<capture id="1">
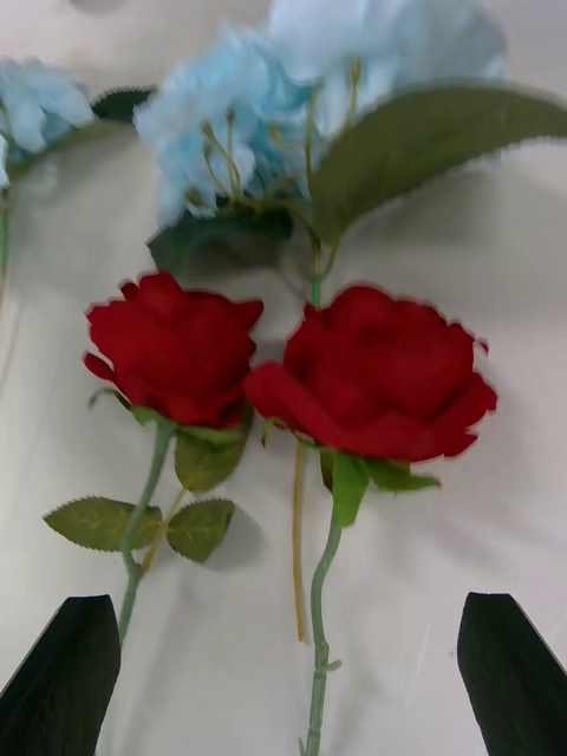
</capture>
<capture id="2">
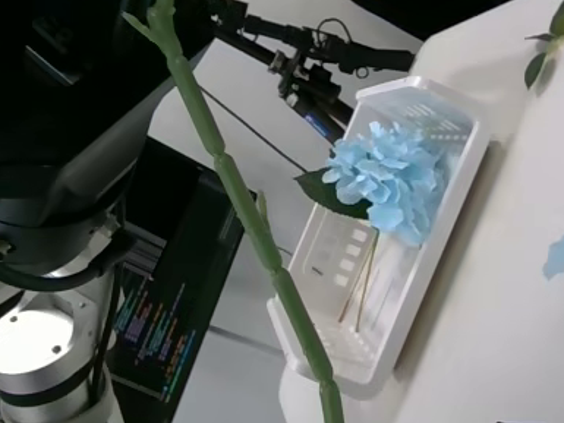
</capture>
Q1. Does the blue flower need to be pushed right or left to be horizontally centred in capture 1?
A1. Left

